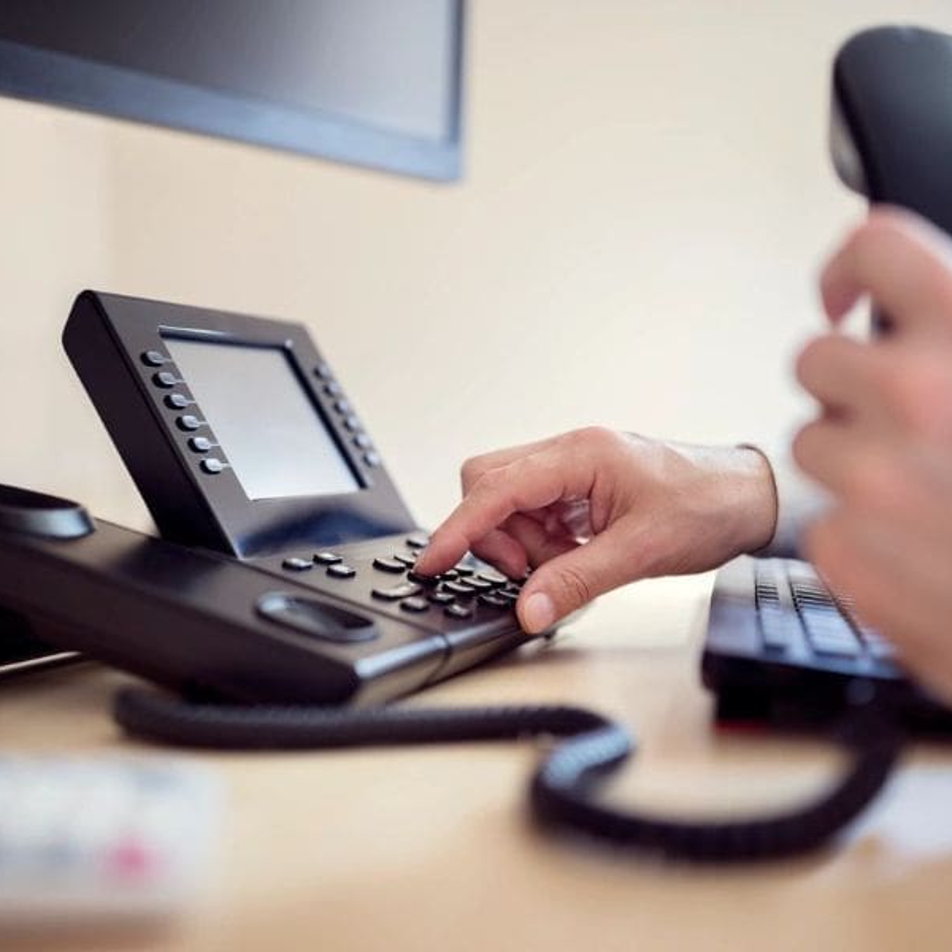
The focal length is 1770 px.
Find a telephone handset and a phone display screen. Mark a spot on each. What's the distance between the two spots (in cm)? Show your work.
Telephone handset: at (925, 138), depth ~ 68.8 cm
Phone display screen: at (262, 419), depth ~ 79.4 cm
Gap in the image plane ~ 29.4 cm
Depth gap = 79.4 - 68.8 = 10.6 cm
Distance = sqrt(gap in the image plane**2 + depth gap**2) = sqrt(29.4**2 + 10.6**2) = 31.3 cm
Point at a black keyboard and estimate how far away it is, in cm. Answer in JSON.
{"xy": [803, 652], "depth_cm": 62.1}
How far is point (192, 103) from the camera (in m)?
0.81
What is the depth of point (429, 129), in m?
1.01
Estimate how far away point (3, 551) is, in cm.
63.5
